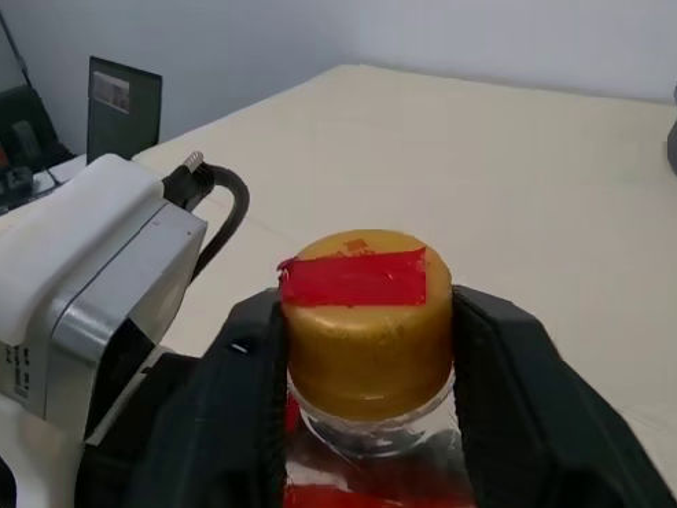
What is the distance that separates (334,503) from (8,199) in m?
0.96

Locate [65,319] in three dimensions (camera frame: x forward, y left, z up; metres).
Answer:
(0.088, 0.046, -0.011)

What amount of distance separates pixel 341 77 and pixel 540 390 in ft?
2.47

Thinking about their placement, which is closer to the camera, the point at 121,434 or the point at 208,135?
the point at 121,434

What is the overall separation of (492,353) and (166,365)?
0.10 m

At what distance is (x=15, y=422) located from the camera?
0.10 meters

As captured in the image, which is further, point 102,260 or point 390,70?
point 390,70

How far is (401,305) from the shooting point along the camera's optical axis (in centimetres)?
8.5

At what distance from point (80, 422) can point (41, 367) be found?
17 millimetres

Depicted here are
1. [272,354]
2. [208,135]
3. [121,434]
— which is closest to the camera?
[272,354]

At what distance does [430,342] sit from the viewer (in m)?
0.09

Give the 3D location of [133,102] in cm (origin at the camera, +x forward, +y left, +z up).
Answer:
(79.9, 31.0, 23.0)

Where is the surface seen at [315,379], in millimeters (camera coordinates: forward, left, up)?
(95, 4, -22)

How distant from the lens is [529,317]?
0.264 ft

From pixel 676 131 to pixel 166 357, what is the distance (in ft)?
1.45

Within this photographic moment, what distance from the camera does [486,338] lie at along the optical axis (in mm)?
78

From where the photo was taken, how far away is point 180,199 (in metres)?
0.13

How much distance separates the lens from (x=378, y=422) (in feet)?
0.32

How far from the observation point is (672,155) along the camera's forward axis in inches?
17.20

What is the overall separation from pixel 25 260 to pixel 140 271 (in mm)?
19

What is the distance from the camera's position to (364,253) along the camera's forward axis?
0.09 meters

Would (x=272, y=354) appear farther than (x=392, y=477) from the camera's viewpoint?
No

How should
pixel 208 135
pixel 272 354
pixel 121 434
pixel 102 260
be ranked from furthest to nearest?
1. pixel 208 135
2. pixel 121 434
3. pixel 102 260
4. pixel 272 354
